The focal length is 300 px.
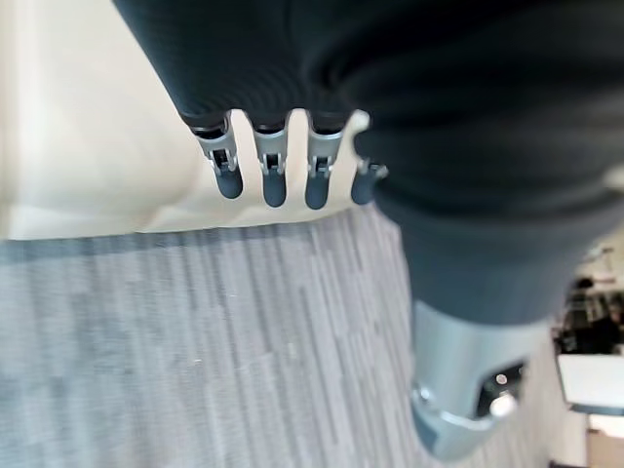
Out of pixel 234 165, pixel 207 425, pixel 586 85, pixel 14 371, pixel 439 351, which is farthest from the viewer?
pixel 207 425

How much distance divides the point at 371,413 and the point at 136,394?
86.1cm

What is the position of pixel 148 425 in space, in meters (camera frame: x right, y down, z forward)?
(-0.324, 0.332, 0.582)

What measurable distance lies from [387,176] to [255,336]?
797 millimetres

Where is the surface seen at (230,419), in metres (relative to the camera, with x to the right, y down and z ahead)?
(-0.206, 0.393, 0.715)

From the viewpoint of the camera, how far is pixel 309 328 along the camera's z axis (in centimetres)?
95.5

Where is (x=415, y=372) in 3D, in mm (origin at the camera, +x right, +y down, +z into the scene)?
(24, 31, 77)

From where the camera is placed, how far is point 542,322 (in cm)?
6.1

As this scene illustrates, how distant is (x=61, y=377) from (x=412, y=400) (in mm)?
631

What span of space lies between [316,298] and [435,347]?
0.94 m

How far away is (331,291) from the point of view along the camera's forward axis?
1063mm

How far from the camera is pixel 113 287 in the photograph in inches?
22.55

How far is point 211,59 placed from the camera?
0.07m

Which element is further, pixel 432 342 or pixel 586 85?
pixel 432 342

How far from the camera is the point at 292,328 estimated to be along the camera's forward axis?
2.957 feet

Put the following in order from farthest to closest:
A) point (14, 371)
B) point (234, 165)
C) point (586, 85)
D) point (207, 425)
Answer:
point (207, 425)
point (14, 371)
point (234, 165)
point (586, 85)

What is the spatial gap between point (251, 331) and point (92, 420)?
13.93 inches

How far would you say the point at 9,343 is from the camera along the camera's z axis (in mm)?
452

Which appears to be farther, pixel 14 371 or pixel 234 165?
pixel 14 371

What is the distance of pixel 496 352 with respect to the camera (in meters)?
0.06

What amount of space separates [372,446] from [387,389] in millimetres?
216

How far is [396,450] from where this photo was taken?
4.065ft
